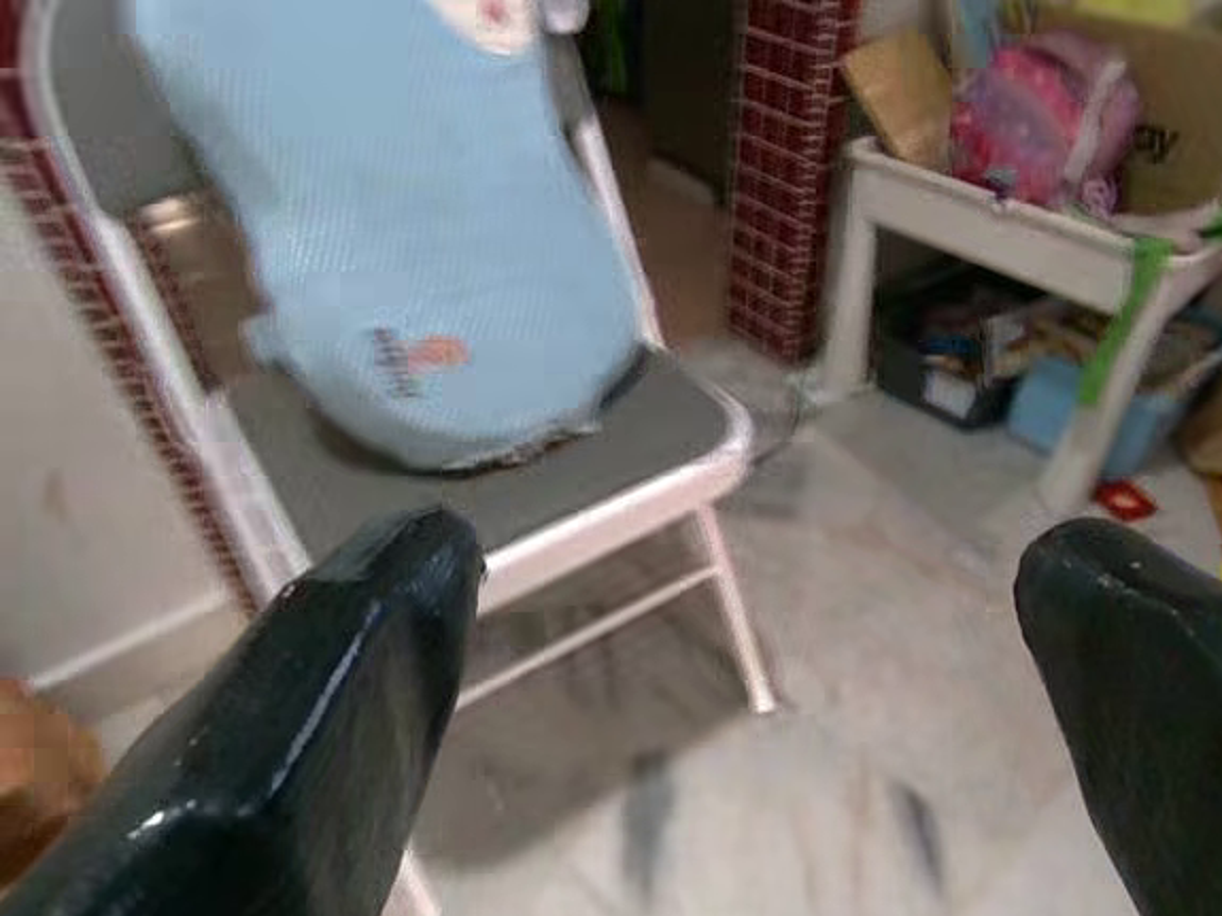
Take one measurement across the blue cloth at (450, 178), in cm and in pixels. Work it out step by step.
True size ~ 26.2 cm
Edge pixels: (252, 255), (562, 136)
Size in pixels = sqrt((562 - 252)**2 + (255 - 136)**2) = 332 px
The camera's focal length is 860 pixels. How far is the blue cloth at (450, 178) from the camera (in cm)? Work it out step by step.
Distance = focal length * true size / size in pixels = 860 * 26.2 / 332 = 67.9 cm
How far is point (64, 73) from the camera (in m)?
0.612
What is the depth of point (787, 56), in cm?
119.2
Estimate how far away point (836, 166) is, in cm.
127.5
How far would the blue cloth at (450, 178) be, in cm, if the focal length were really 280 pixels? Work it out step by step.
Distance = focal length * true size / size in pixels = 280 * 26.2 / 332 = 22.1 cm
